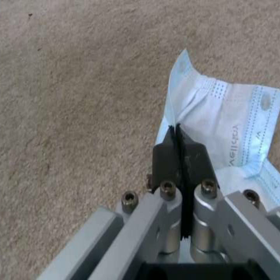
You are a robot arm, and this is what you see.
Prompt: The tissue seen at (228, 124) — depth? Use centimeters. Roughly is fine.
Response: 15cm

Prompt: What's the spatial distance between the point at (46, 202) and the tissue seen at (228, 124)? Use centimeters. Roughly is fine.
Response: 16cm

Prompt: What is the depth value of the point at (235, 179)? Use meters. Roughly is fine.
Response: 0.14m

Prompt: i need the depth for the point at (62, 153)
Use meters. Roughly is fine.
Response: 0.18m

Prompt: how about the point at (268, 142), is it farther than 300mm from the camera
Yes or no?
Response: No

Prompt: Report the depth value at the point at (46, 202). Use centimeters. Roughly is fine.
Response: 16cm

